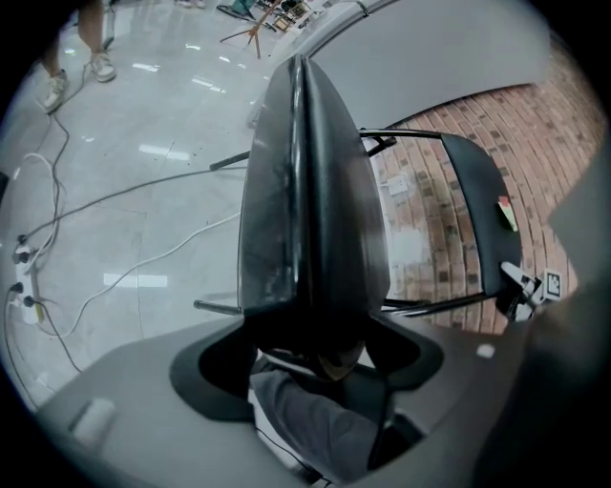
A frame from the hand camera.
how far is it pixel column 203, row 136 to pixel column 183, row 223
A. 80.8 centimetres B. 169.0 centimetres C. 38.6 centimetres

C.

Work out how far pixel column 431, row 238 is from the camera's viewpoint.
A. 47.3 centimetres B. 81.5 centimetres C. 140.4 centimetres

A.

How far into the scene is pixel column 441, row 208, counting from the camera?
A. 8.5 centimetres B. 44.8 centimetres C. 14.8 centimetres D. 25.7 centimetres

B.

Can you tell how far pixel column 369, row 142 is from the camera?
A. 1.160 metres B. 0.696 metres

B.

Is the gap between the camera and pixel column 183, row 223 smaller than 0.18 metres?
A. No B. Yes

A.

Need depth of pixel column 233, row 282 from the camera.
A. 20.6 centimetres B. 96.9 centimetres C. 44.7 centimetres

C.

